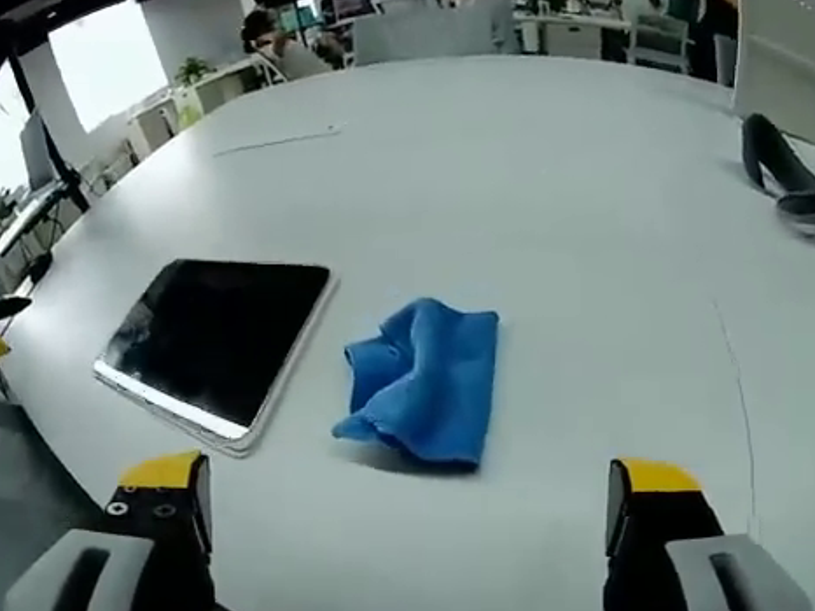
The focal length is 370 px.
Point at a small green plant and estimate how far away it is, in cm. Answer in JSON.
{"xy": [191, 69], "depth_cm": 348.3}
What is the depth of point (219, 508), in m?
0.179
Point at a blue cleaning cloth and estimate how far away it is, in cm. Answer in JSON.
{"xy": [422, 396], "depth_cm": 17.8}
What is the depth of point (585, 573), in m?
0.123
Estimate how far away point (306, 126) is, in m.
0.620
